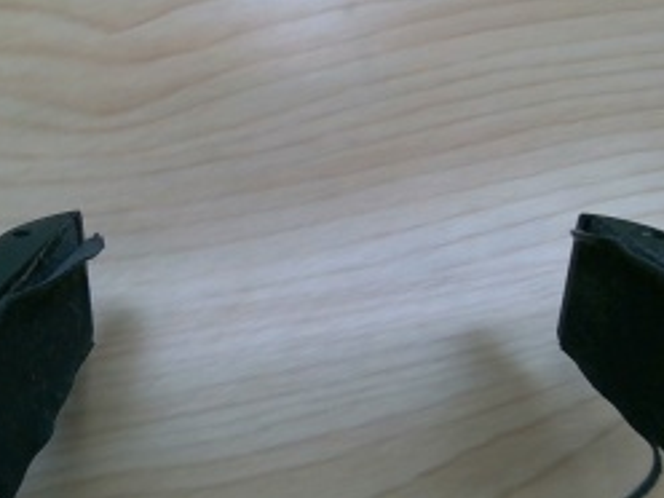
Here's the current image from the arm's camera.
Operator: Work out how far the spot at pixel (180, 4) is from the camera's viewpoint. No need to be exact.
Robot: around 14 cm
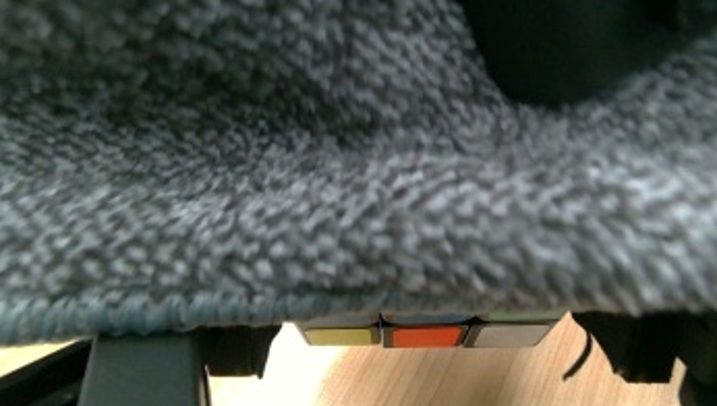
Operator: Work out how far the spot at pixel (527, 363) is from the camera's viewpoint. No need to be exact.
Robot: around 16 cm
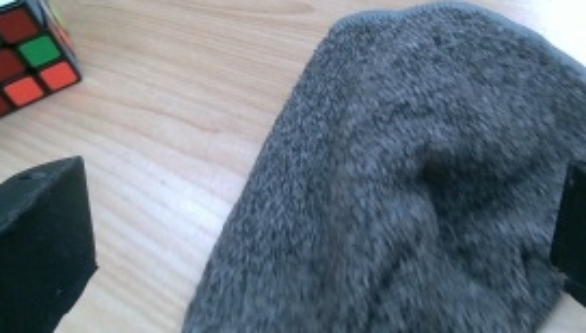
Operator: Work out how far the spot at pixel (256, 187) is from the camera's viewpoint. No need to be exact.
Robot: around 18 cm
